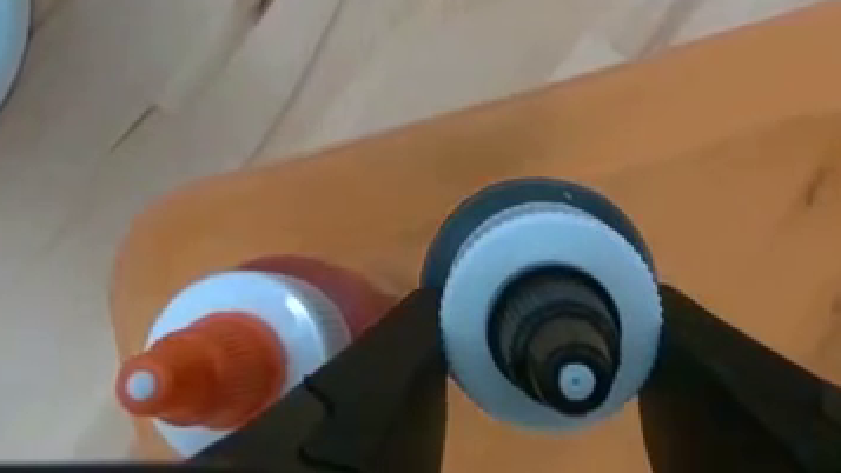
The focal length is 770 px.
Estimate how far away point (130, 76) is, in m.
0.222
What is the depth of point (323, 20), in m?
0.220
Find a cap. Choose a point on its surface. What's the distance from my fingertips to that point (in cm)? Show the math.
Where the fingertips would meet: pixel (549, 327), depth ≈ 11.0 cm
Cap: pixel (203, 382), depth ≈ 9.1 cm
Forward = object depth - fingertip depth = 9.1 - 11.0 = -1.9 cm
Right of the fingertips ≈ -4.3 cm
Down from the fingertips ≈ 0.4 cm
Total distance = √(forward² + right² + down²) = √((-1.9)² + (-4.3)² + 0.4²) = 4.7 cm
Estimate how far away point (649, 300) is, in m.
0.094
